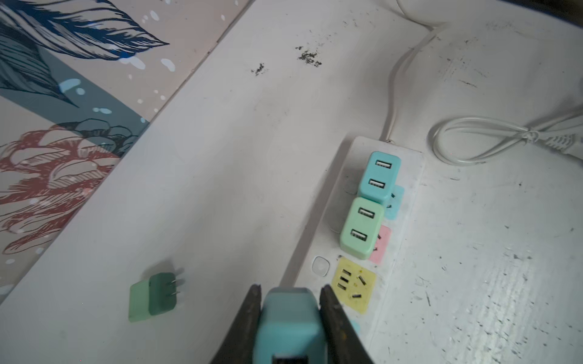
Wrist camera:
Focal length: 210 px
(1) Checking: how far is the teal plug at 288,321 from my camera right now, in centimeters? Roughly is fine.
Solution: About 7 cm
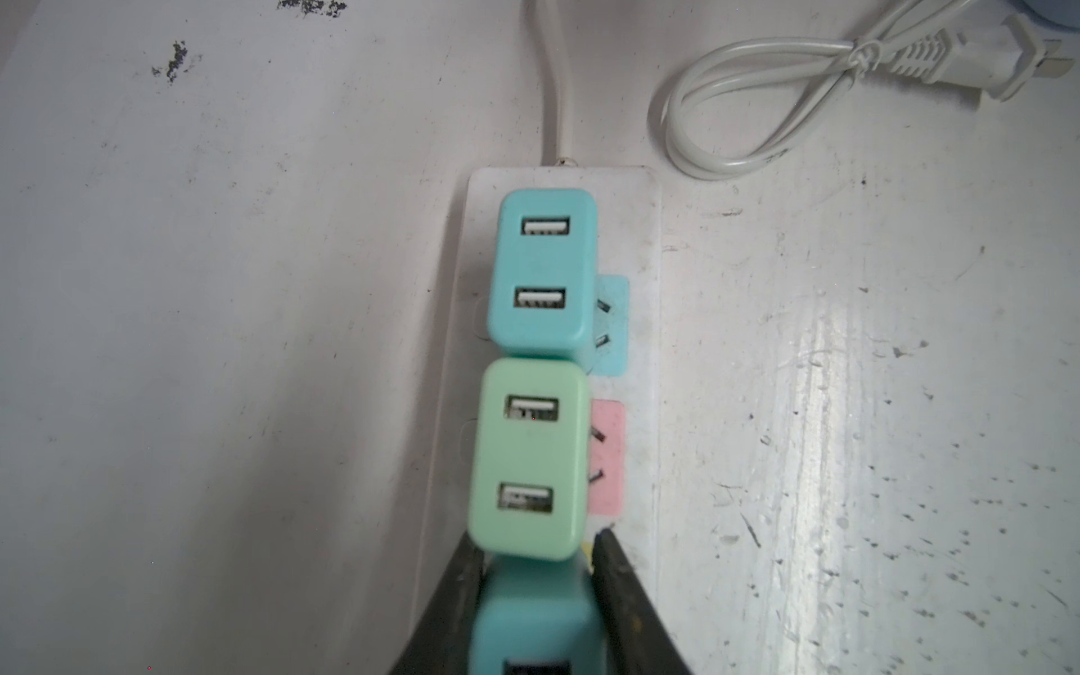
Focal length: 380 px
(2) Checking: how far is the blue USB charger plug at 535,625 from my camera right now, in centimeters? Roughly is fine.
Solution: About 7 cm
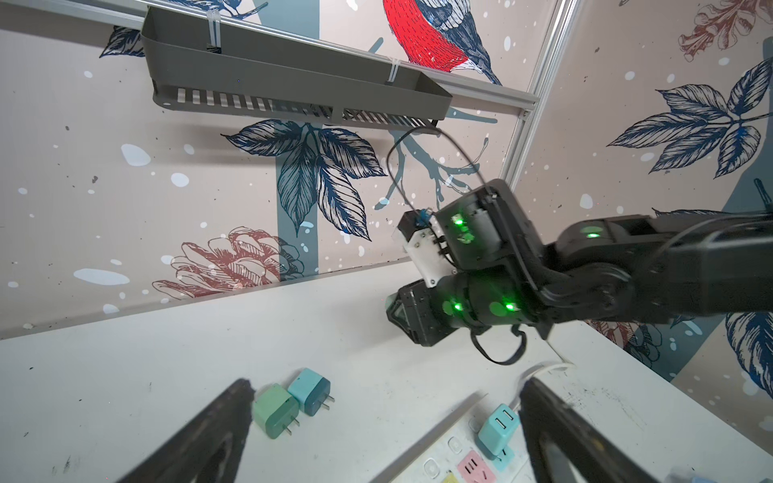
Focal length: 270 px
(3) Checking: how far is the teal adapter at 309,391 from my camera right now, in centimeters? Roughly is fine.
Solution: About 37 cm
